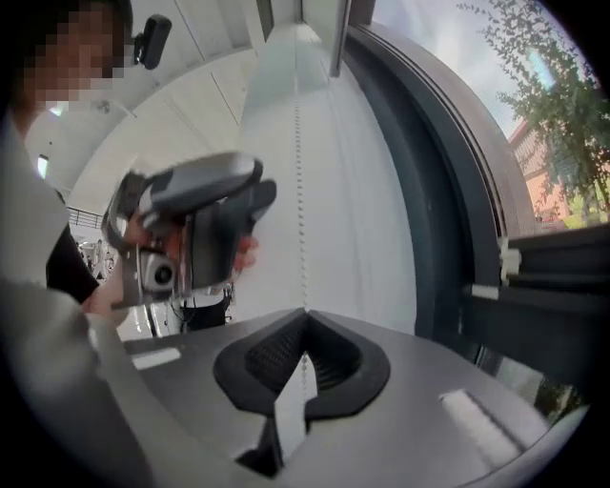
Input: How far apart are the spot at pixel (384, 135) and the spot at pixel (192, 152) in real space, point to point?
Output: The actual distance between the spot at pixel (384, 135) and the spot at pixel (192, 152) is close to 283 centimetres.
Input: Not the pixel distance, the real one: how far is the spot at pixel (430, 283) from the spot at pixel (395, 119)?
Output: The segment joining the spot at pixel (430, 283) and the spot at pixel (395, 119) has a length of 23 centimetres.
Input: Which is the more distant of the spot at pixel (192, 152) and the spot at pixel (198, 286)?
Output: Out of the spot at pixel (192, 152) and the spot at pixel (198, 286), the one further from the camera is the spot at pixel (192, 152).
Input: What distance is the spot at pixel (384, 135) from the camera at?
Output: In this image, the depth of the spot at pixel (384, 135) is roughly 18 centimetres.
